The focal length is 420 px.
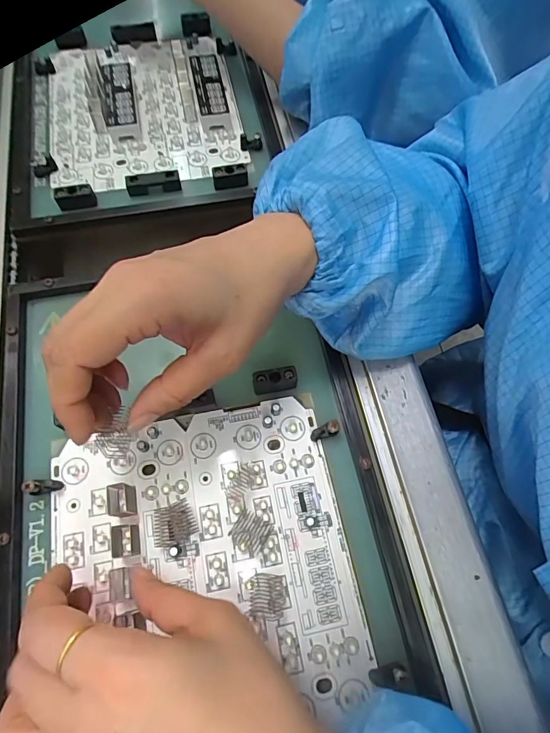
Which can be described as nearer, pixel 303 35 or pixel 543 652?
pixel 543 652

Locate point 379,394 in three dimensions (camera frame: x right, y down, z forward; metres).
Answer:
(0.072, 0.019, 0.290)

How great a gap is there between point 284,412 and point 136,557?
0.422 feet

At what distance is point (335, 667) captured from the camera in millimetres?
236

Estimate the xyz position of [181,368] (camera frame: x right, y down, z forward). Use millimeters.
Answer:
(-46, 1, 206)

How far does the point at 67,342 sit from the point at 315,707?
0.23 m

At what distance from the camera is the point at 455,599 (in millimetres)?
243

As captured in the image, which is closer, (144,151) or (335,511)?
(335,511)

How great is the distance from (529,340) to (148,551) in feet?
0.82

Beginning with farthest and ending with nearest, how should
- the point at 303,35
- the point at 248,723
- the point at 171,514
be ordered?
1. the point at 303,35
2. the point at 171,514
3. the point at 248,723

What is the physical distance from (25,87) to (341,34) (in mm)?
309

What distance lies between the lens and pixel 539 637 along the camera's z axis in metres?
0.29

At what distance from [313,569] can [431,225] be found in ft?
0.75

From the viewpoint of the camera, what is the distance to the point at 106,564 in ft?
0.83

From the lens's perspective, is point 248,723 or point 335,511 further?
point 335,511

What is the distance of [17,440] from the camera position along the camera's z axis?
28.2 centimetres

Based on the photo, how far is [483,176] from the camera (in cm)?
25.3

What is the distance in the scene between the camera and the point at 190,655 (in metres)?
0.16

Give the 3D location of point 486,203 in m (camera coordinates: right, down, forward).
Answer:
(0.129, -0.100, 0.257)

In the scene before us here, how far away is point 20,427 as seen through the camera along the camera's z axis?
0.29 m

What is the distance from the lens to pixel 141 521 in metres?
0.26

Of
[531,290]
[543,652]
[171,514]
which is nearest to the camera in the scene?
[531,290]

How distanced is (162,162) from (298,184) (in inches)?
8.29
